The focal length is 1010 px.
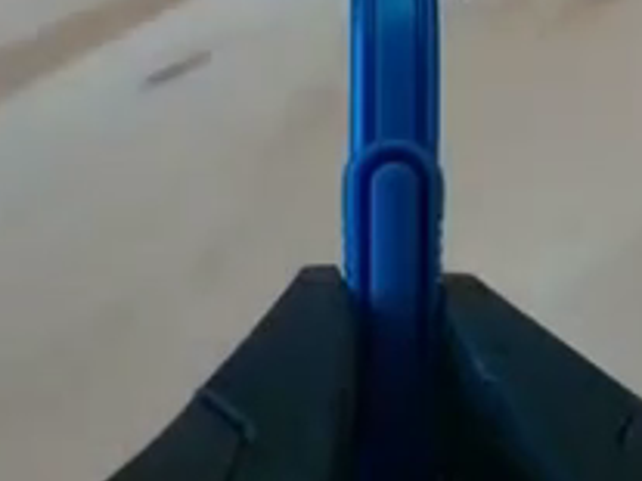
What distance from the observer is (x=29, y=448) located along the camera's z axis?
0.597 ft

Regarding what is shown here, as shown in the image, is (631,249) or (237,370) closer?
(237,370)

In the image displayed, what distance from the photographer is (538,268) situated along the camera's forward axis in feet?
0.677

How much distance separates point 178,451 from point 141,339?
0.122 m

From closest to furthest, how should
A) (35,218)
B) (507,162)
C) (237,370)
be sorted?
1. (237,370)
2. (35,218)
3. (507,162)

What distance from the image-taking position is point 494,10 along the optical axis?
0.695ft

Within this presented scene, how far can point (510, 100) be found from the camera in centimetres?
21.0

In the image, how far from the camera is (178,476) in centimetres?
6.5

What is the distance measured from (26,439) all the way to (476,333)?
117mm

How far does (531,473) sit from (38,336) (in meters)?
0.131

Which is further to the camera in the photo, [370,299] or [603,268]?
[603,268]

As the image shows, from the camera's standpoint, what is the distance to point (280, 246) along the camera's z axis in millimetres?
196

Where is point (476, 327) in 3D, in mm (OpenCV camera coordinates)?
(14, 8, 91)

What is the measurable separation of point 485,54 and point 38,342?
107 millimetres

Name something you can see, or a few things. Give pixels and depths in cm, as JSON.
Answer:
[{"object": "blue razor", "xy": [386, 60], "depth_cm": 10.1}]

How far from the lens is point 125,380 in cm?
18.7

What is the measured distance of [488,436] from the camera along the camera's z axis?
8.1 cm

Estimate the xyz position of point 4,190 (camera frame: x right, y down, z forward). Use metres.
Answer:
(-0.059, -0.009, 0.187)
